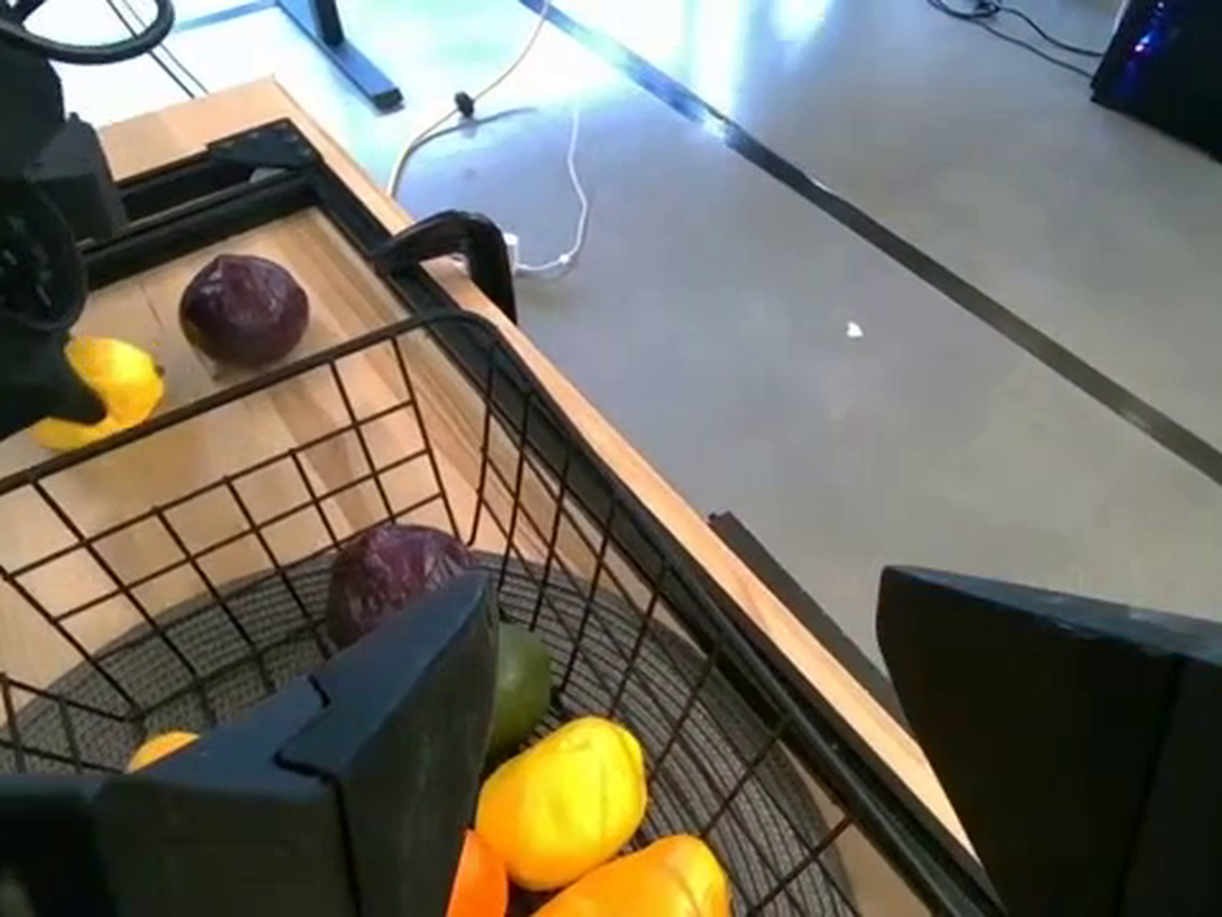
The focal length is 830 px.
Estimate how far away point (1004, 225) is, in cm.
202.4
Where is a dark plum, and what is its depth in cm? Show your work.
Position in the image: (245, 309)
Opposite edges: (202, 355), (287, 270)
Size in pixels = √((287 - 202)² + (355 - 270)²) = 120 px
True size ≈ 6.5 cm
Depth = focal length × true size / size in pixels = 830 × 6.5 / 120 = 45.0 cm
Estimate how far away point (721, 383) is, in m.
1.680
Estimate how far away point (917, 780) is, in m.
0.324
